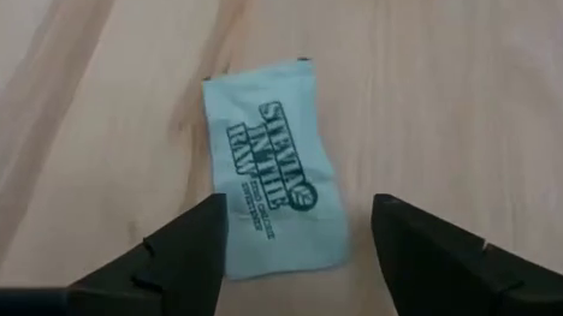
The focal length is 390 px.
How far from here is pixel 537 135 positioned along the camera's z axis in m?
0.126

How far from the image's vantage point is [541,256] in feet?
0.368

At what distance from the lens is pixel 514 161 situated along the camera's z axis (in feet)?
0.402

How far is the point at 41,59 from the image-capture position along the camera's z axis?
0.124m

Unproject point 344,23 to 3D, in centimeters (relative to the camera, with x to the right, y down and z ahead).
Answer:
(2.2, -4.8, 13.8)

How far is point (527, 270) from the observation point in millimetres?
64

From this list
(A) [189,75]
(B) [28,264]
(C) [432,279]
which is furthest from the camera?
(A) [189,75]

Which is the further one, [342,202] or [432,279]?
[342,202]

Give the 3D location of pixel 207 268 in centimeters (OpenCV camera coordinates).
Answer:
(-1.6, 2.3, 8.3)

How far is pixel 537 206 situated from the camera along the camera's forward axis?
0.386ft

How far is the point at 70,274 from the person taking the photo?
0.331 feet

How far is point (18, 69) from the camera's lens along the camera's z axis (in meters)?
0.122

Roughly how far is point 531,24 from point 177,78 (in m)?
0.128

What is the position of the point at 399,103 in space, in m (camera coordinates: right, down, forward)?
(0.038, -0.018, 0.127)

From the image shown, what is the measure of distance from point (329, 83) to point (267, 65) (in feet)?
0.070

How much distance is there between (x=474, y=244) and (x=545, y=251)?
5.6 centimetres

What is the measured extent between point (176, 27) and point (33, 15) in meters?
0.052

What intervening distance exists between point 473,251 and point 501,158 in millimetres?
64

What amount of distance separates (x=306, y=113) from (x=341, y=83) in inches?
0.65

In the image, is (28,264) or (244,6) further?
(244,6)

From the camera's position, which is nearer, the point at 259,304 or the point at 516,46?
the point at 259,304

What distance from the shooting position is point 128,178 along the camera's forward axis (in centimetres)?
11.2

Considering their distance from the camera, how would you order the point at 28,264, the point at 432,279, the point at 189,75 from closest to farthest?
1. the point at 432,279
2. the point at 28,264
3. the point at 189,75
